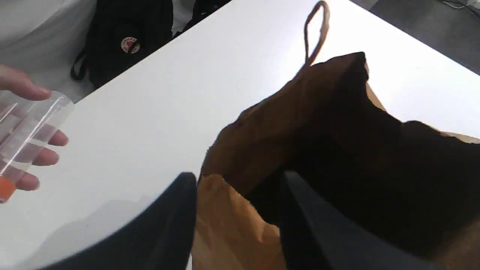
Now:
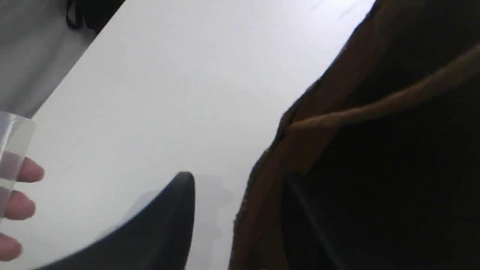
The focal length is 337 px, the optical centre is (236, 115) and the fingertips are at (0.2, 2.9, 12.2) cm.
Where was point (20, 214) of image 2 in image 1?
[47, 160]
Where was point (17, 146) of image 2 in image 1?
[55, 121]
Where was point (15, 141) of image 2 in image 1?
[54, 118]
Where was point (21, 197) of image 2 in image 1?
[49, 151]
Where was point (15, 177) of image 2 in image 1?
[47, 140]
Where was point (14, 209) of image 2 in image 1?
[43, 156]
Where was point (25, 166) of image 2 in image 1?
[57, 134]
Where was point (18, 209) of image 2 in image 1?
[46, 157]
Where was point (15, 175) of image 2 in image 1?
[48, 139]
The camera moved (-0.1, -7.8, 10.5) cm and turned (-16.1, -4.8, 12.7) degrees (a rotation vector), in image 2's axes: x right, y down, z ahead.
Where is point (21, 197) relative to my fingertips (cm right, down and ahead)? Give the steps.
Match in image 1: (49, 151)
Lens distortion: small
Without the rotation = (49, 151) rotated by (16.1, 4.8, -12.7) degrees = (87, 92)
Disparity in y = 92 − 197 = -105 px
Pixels from centre = 92 − 115 = -23 px
Depth = (focal length × move down − pixels from centre × move ahead) ÷ disparity = (337 × (-7.8) − (-23) × 10.5) ÷ (-105) = (-2628.6 − (-241.5)) ÷ (-105) = -2387.1 ÷ (-105) = 22.7 cm
Right of the camera ≈ -14.3 cm
Down from the camera ≈ 5.5 cm
Offset = (right, down, depth) − fingertips = (-14.3, 5.5, 22.7) − (0.2, 2.9, 12.2) = (-14.5, 2.6, 10.5) cm
Would closing now pinch that exact spot? no
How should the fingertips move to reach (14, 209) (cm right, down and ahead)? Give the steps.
Match in image 1: (43, 156)
Lens distortion: small
Without the rotation = (43, 156) rotated by (16.1, 4.8, -12.7) degrees = (83, 98)
Disparity in y = 98 − 209 = -111 px
Pixels from centre = 98 − 115 = -17 px
Depth = (focal length × move down − pixels from centre × move ahead) ÷ disparity = (337 × (-7.8) − (-17) × 10.5) ÷ (-111) = (-2628.6 − (-178.5)) ÷ (-111) = -2450.1 ÷ (-111) = 22.1 cm
Right of the camera ≈ -14.4 cm
Down from the camera ≈ 6.1 cm
Offset = (right, down, depth) − fingertips = (-14.4, 6.1, 22.1) − (0.2, 2.9, 12.2) = (-14.6, 3.2, 9.9) cm
Would closing now pinch that exact spot? no
